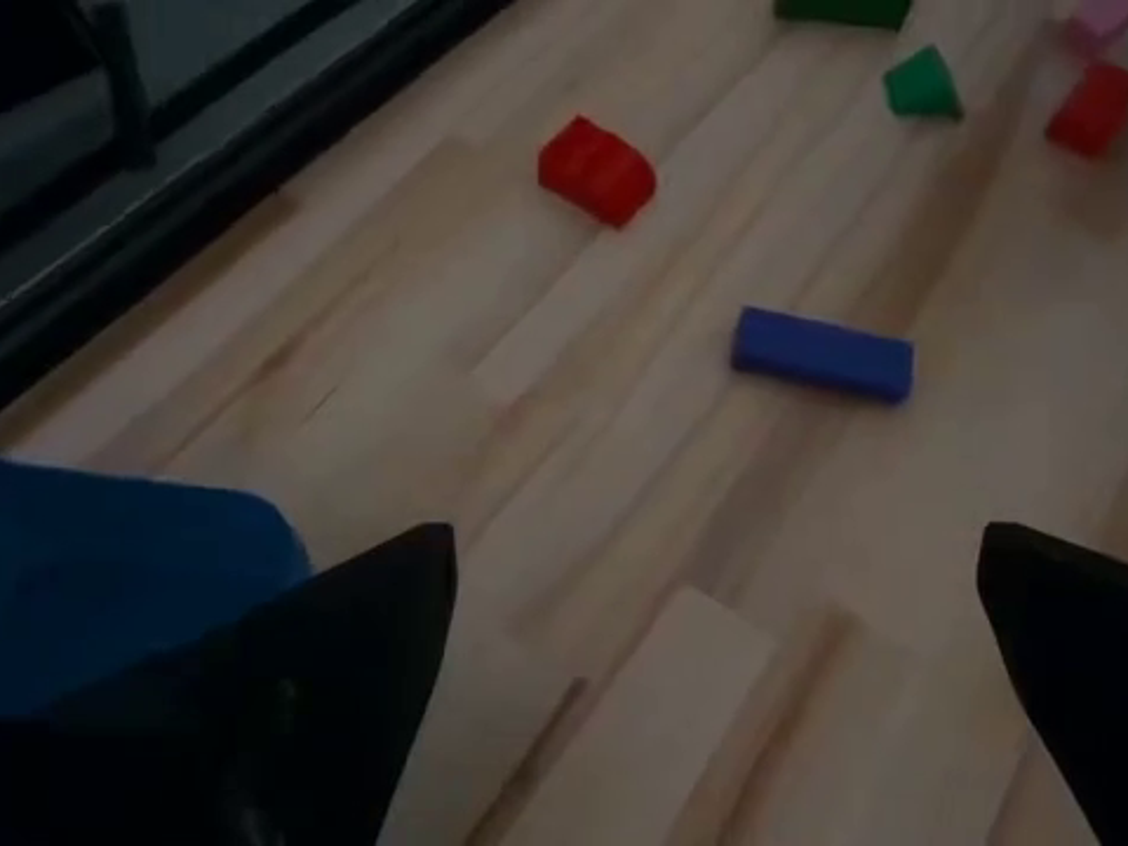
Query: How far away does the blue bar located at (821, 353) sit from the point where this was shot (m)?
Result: I'd say 0.317 m.
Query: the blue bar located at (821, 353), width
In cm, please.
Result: Just about 2.8 cm.
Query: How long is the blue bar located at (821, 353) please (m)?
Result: close to 0.076 m
